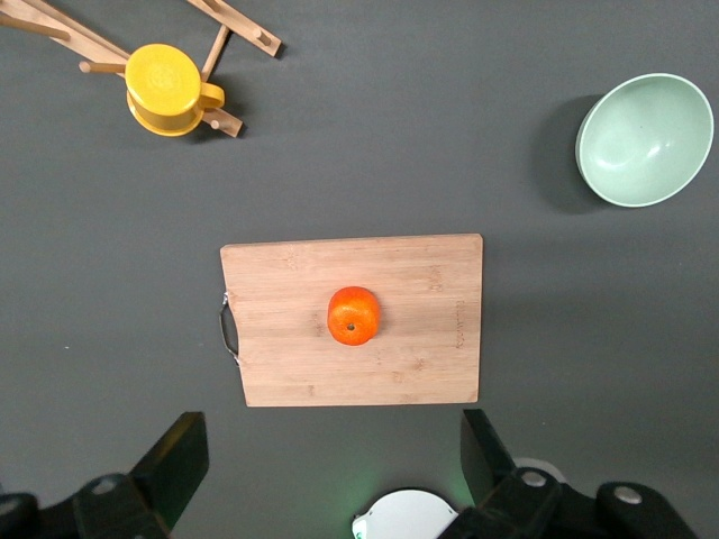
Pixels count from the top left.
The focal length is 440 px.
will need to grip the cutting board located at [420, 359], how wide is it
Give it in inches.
roughly 12.7 in

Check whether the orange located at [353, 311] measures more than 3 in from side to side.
No

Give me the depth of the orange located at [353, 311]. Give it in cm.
Its depth is about 51.2 cm.

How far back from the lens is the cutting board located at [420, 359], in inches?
About 23.2 in.

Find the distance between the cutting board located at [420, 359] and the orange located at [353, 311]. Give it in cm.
It's about 13.8 cm.

